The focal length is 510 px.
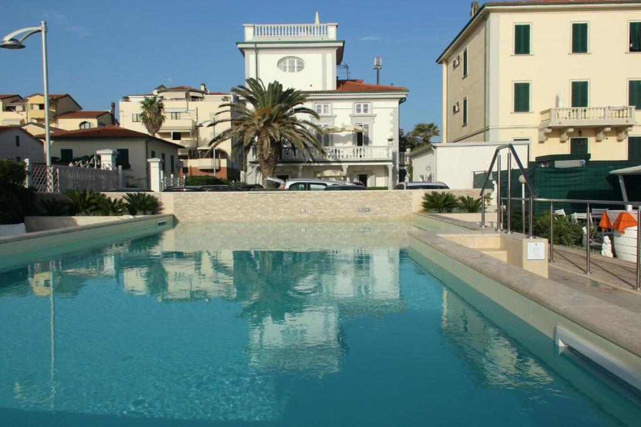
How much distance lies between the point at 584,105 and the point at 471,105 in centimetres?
673

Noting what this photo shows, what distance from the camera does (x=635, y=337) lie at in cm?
374

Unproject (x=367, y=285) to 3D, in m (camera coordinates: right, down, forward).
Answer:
(0.76, 1.18, 8.33)

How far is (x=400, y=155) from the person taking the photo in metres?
48.3

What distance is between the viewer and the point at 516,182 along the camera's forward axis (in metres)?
17.2

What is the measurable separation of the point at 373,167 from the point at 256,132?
1055cm

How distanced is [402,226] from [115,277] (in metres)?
11.8

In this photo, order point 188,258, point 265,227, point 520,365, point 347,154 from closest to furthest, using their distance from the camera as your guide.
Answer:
point 520,365 < point 188,258 < point 265,227 < point 347,154

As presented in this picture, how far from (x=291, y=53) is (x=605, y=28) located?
22.0 metres

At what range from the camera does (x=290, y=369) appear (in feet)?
15.4

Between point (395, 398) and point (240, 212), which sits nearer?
point (395, 398)

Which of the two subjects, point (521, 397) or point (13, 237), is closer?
point (521, 397)

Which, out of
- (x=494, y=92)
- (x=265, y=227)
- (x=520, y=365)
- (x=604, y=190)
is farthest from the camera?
(x=494, y=92)

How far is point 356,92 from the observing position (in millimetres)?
39062

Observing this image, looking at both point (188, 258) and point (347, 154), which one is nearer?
point (188, 258)

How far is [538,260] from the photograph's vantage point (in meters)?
7.80

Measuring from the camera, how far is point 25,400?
411cm

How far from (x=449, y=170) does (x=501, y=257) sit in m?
19.2

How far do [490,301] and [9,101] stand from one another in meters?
81.0

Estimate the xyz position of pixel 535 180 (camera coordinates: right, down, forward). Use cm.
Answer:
(710, -110, 1678)

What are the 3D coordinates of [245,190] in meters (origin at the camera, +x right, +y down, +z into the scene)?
(-3.62, -1.12, 24.62)

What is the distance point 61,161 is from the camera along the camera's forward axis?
40.2 metres

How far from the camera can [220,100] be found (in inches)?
2457
